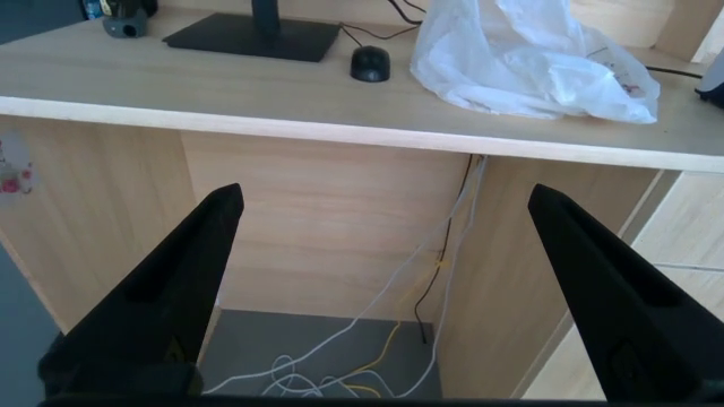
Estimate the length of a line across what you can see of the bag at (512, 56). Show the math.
Physical size ≈ 27.7 cm
Endpoints: (414, 52), (641, 63)
Apparent size = √((641 - 414)² + (63 - 52)²) = 227 px
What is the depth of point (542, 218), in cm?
12.2
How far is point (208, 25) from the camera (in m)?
0.567
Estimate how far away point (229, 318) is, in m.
1.183
